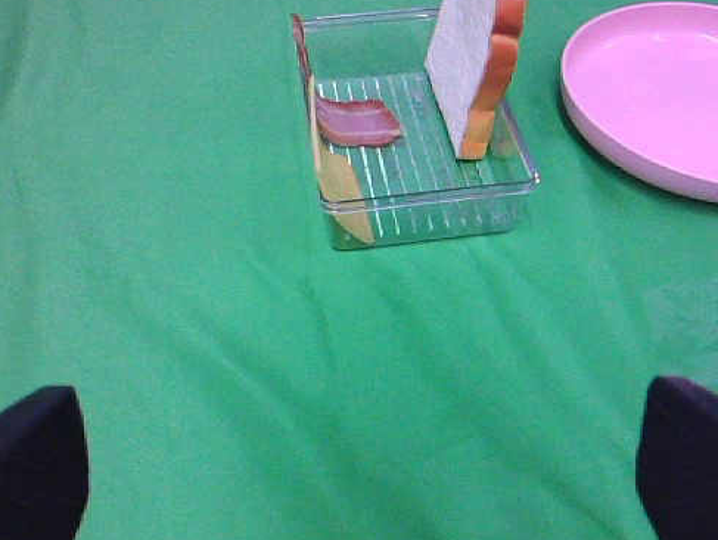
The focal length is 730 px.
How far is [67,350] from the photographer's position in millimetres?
418

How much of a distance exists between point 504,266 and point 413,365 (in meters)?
0.09

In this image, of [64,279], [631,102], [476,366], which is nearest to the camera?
[476,366]

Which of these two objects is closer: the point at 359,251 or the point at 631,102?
the point at 359,251

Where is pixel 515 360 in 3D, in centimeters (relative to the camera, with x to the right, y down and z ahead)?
(8.9, 5.1, 41.5)

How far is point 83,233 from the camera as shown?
0.47 metres

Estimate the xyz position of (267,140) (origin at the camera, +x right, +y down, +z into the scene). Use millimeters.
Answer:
(-66, -94, 526)

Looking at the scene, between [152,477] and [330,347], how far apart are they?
0.380 ft

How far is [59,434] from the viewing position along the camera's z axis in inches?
4.37

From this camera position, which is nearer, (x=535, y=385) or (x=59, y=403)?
(x=59, y=403)

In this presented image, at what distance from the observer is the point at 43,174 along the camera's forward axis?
0.50 m

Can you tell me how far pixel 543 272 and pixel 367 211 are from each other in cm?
11.7

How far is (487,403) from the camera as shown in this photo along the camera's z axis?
1.307ft

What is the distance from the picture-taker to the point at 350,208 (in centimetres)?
42.7

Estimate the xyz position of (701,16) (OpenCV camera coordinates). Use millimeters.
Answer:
(273, -202, 577)

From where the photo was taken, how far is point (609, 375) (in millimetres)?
409

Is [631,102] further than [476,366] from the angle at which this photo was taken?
Yes

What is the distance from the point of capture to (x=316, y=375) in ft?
1.34

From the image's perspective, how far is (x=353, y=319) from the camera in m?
0.43

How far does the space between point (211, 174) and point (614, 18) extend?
0.34 m

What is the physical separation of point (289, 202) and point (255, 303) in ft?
0.27

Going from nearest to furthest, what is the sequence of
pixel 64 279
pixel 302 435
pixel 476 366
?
pixel 302 435, pixel 476 366, pixel 64 279

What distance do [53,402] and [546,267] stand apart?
38.3 cm
